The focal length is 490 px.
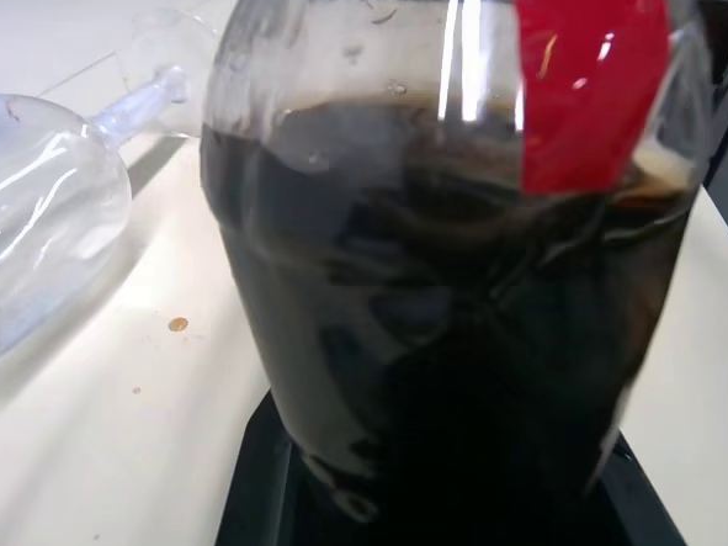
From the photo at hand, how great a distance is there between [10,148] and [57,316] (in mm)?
57

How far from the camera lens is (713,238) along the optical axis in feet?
0.67

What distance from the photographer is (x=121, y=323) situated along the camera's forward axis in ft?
0.56

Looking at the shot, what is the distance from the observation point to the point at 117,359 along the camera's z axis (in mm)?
158

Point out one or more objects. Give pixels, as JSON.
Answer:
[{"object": "red label", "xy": [584, 81]}]

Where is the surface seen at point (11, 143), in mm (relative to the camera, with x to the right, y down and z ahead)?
(-116, -43, 158)

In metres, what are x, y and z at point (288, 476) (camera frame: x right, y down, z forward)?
(-0.010, 0.028, 0.067)

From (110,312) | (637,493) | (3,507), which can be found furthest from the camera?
(110,312)

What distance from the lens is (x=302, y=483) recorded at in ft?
0.23

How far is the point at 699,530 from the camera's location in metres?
0.12

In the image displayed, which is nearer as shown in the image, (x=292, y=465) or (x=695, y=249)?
(x=292, y=465)

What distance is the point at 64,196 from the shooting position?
0.17 meters

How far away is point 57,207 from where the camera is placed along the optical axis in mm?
166

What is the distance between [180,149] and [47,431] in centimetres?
16.0

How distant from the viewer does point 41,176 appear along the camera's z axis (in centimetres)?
16.4

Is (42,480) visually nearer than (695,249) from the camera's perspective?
Yes
